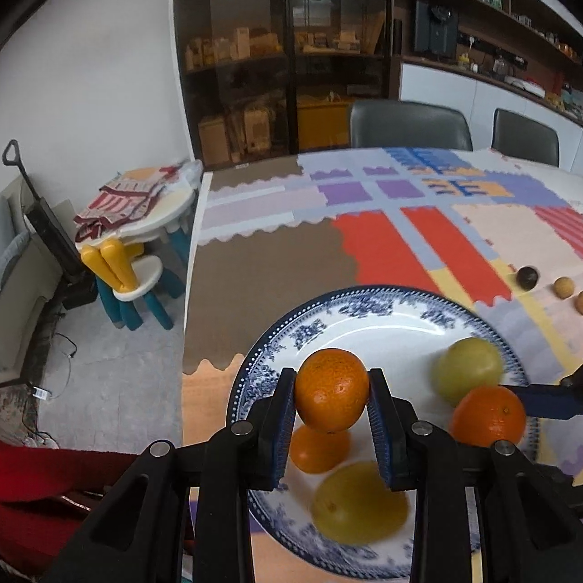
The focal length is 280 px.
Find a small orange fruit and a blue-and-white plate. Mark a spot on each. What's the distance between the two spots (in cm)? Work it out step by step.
Small orange fruit: at (333, 383), depth ≈ 9.8 cm
Blue-and-white plate: at (396, 330), depth ≈ 21.5 cm
Offset across the image ≈ 5.1 cm
Depth offset = 21.5 - 9.8 = 11.7 cm
Straight-line distance = √(offset across the image² + depth offset²) = √(5.1² + 11.7²) = 12.8 cm
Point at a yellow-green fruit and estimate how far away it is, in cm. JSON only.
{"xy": [471, 362], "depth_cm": 15.4}
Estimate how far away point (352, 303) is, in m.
0.23
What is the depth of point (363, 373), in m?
0.11
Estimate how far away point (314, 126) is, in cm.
97.0
